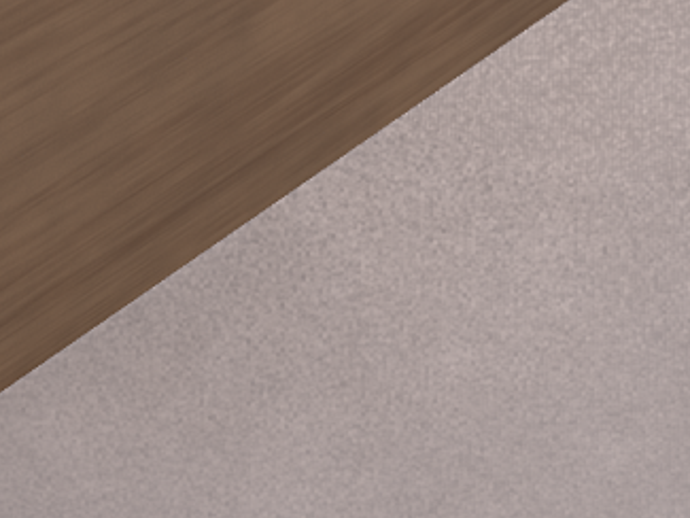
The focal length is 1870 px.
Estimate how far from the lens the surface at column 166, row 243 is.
roughly 65.9 cm
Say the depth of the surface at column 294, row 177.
roughly 70.4 cm
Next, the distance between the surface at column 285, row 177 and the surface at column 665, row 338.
roughly 15.2 cm
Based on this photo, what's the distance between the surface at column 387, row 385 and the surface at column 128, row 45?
roughly 14.5 cm
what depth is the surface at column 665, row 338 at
roughly 65.7 cm
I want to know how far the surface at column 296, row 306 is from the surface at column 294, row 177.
roughly 6.5 cm
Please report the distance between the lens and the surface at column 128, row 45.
roughly 58.8 cm
